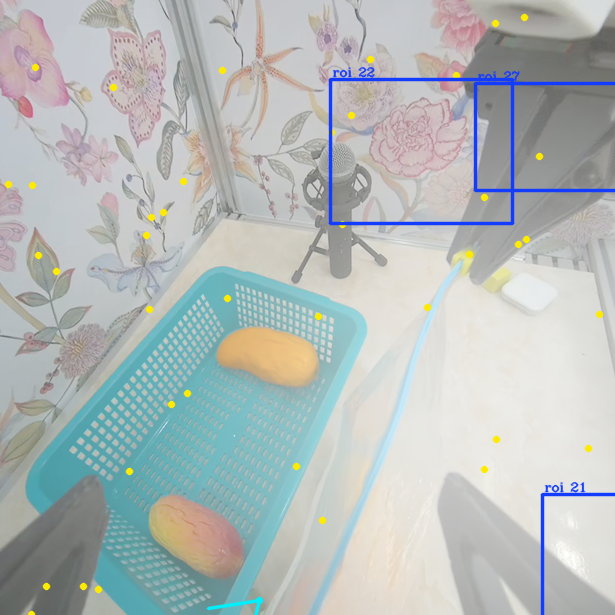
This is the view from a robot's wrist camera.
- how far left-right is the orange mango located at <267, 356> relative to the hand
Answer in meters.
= left by 0.008
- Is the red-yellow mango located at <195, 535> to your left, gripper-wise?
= yes
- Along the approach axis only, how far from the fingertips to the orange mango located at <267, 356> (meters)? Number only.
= 0.318
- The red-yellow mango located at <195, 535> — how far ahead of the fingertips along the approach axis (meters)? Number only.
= 0.145
